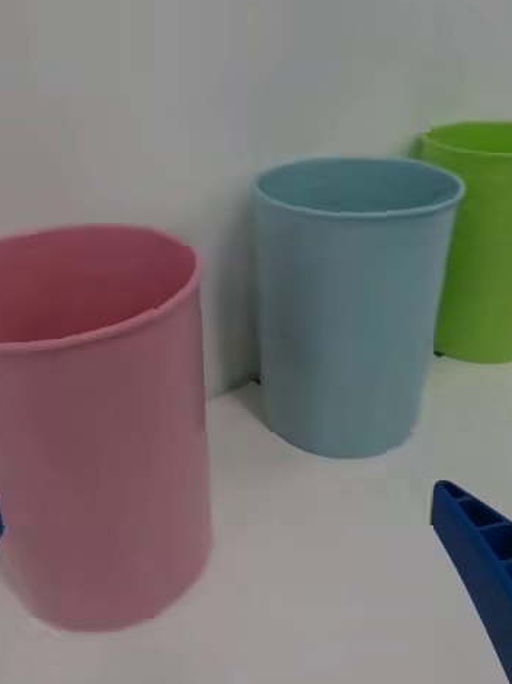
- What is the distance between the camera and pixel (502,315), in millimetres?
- Estimated at 605 millimetres.
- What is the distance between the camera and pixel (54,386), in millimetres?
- Estimated at 269 millimetres.
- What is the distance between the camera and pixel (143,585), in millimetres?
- Estimated at 362 millimetres.
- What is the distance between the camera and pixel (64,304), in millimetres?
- Estimated at 412 millimetres.
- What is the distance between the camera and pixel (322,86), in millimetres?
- Estimated at 512 millimetres.
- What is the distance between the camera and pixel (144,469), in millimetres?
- Estimated at 320 millimetres.
